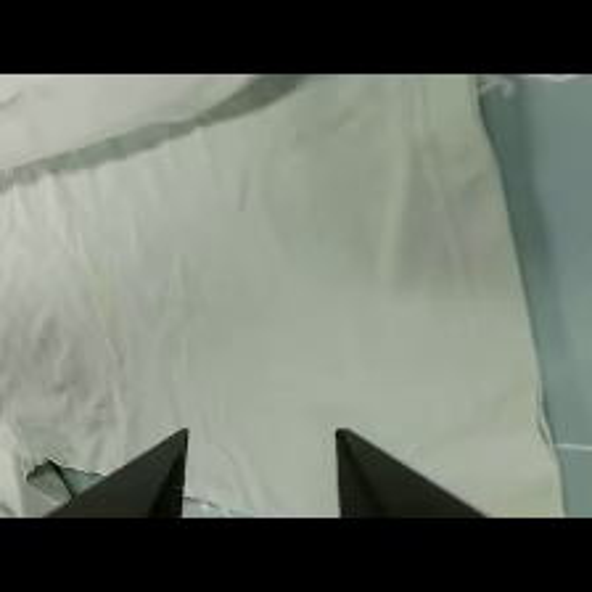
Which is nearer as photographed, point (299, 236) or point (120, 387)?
point (299, 236)

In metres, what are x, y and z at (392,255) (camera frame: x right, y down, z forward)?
(0.051, -0.028, 0.226)

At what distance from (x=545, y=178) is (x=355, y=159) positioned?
2.67 inches

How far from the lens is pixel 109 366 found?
400mm

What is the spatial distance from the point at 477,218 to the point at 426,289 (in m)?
0.032

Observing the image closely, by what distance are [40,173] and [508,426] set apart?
30.8cm

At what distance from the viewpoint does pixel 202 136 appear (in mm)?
275

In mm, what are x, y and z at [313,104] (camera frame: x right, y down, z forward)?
(21, -85, 229)

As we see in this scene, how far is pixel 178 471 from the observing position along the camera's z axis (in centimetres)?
17.3

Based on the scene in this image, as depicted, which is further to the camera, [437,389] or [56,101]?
[56,101]

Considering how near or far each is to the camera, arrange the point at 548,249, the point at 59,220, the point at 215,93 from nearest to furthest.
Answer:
1. the point at 548,249
2. the point at 215,93
3. the point at 59,220

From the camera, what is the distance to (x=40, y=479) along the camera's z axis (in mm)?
548

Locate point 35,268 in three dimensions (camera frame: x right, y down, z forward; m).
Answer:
(-0.156, -0.043, 0.426)

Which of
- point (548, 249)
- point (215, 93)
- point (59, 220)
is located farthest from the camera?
point (59, 220)

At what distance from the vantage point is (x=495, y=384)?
0.704 ft

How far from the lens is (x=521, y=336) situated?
203 millimetres

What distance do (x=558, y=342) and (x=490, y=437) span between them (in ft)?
0.150

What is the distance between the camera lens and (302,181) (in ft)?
0.801

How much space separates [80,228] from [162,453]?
236 mm

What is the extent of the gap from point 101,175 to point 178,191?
0.064 meters

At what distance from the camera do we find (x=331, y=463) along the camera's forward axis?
0.931ft

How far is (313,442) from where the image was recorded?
0.944 feet

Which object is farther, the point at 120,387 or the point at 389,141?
the point at 120,387
